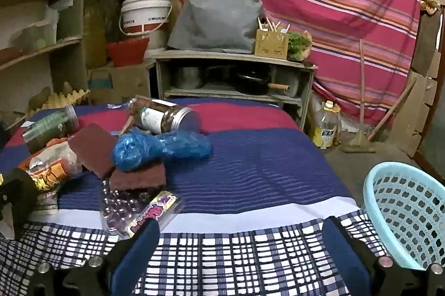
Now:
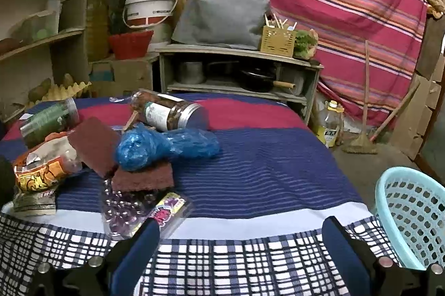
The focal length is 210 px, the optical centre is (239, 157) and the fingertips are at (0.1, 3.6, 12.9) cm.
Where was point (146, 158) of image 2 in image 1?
[140, 159]
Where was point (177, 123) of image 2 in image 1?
[170, 126]
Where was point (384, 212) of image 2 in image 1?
[371, 206]
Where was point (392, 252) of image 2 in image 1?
[380, 244]
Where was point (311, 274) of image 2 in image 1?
[296, 265]
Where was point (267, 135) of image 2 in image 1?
[257, 136]
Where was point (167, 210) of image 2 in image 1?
[160, 206]
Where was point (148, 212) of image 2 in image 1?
[142, 208]
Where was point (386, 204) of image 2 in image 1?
[375, 199]
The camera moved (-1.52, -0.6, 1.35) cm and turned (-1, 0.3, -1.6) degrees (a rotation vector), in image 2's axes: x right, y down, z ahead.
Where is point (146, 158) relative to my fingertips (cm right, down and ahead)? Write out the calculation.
Match in image 1: (140, 159)
Lens distortion: small
Without the rotation = (140, 159) rotated by (1, -0.3, 1.6) degrees = (139, 153)
Disparity in x = 139 - 146 = -7 px, too small to triangulate
Depth by eye ~ 19.0 cm
Right of the camera ~ -9.0 cm
Down from the camera ~ 0.1 cm
Offset = (right, down, depth) - fingertips = (-9.0, 0.1, 19.0) - (0.1, 3.6, 12.9) = (-9.1, -3.5, 6.1) cm
If I closed now, would that point be between the fingertips? no
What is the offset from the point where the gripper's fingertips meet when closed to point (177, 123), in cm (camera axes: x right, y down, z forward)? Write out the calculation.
Match in image 1: (170, 126)
Lens distortion: small
Without the rotation = (170, 126) rotated by (1, -0.3, 1.6) degrees = (170, 120)
Disparity in x = 170 - 177 = -7 px, too small to triangulate
Depth by eye ~ 27.8 cm
Right of the camera ~ -8.6 cm
Down from the camera ~ -4.7 cm
Offset = (right, down, depth) - fingertips = (-8.6, -4.7, 27.8) - (0.1, 3.6, 12.9) = (-8.7, -8.3, 14.9) cm
If I closed now, would that point be between the fingertips? no
